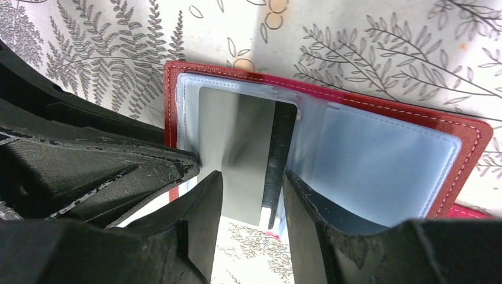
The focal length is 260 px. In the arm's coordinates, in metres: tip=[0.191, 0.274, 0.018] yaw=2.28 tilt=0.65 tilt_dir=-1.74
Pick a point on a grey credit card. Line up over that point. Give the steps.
Grey credit card: at (240, 142)
Where the gripper would land: (254, 173)
Error right in the image ~ -0.009 m
Error up in the image ~ 0.019 m
Image right, in the arm's axes = (cos(yaw), sin(yaw)) = (cos(2.28), sin(2.28)) = (-0.651, 0.759)
Image up, in the arm's axes = (-sin(yaw), cos(yaw)) = (-0.759, -0.651)
Move = error right * image right + error up * image up = -0.009 * (-0.651, 0.759) + 0.019 * (-0.759, -0.651) = (-0.009, -0.019) m
Goal = tip + move = (0.191, 0.274) + (-0.009, -0.019) = (0.182, 0.255) m
Distance to move = sqrt((-0.009)**2 + (-0.019)**2) = 0.021 m
Lined up before moving (within 0.02 m)? 0.021 >= 0.02, so no
